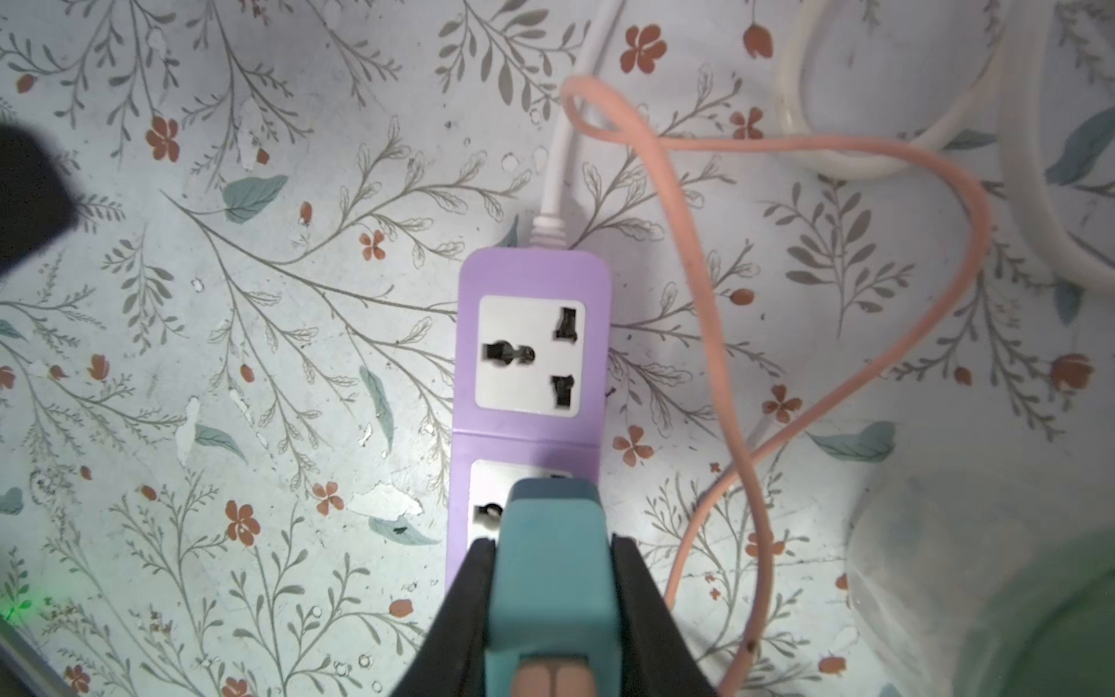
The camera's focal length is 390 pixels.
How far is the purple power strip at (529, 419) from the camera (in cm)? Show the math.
True span ≈ 4.7 cm
Edge pixels: (453, 416), (603, 423)
Span in the image = √((603 − 453)² + (423 − 416)²) = 150 px
Distance = focal length × true span / span in the image = 390 × 4.7 / 150 = 12.2 cm
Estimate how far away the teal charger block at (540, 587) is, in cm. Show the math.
True span ≈ 2.4 cm
Edge pixels: (491, 587), (615, 587)
Span in the image = 615 − 491 = 124 px
Distance = focal length × true span / span in the image = 390 × 2.4 / 124 = 7.5 cm
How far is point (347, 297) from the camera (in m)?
0.164
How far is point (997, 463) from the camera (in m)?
0.132
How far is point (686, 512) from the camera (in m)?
0.148
